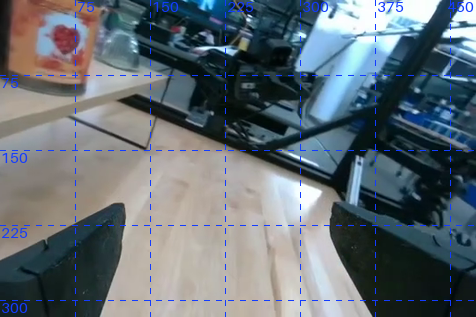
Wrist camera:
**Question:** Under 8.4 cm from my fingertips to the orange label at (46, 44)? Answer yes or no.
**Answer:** No.

